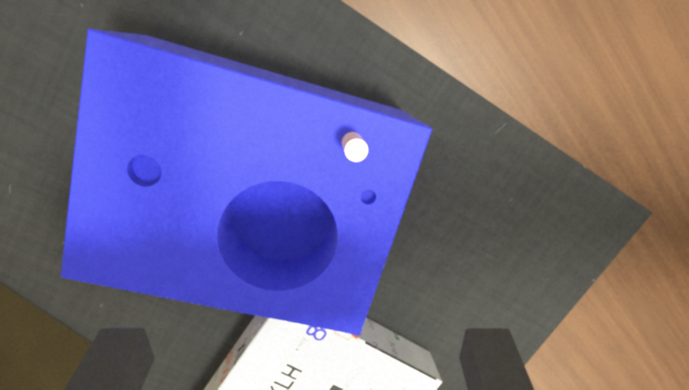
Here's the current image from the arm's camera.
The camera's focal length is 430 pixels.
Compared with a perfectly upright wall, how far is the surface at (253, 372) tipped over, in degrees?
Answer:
90
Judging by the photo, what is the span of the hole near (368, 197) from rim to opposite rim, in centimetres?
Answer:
0.6
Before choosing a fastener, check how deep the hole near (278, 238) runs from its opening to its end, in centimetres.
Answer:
2.7
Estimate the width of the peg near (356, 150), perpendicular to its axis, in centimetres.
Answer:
0.8
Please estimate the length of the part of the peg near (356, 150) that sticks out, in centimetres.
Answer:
1.3
